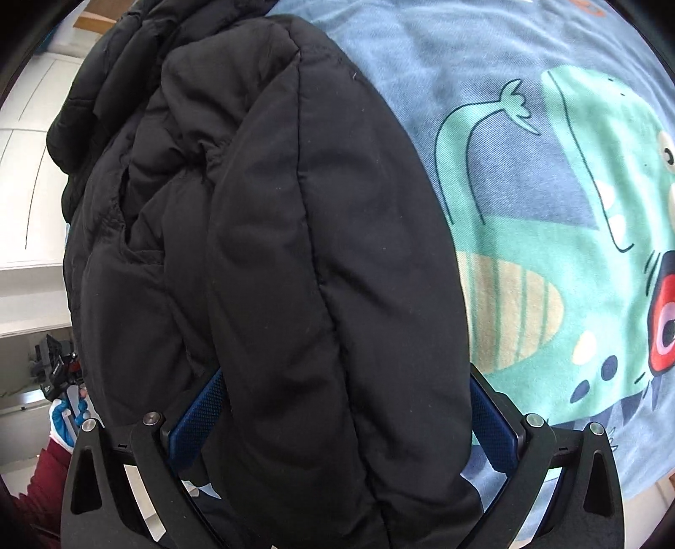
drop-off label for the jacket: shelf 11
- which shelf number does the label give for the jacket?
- the label says shelf 11.
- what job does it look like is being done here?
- it looks like someone is using hand-held grippers to handle or fold a black padded jacket on a bed.
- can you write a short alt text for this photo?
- a gripper reaches over a puffy black garment lying on blue fabric with a green cartoon dinosaur print.
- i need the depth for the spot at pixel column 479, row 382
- around 3.3 inches
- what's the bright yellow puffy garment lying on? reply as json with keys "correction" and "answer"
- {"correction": "the puffy garment is black, not yellow", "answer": "blue fabric with a cartoon print"}
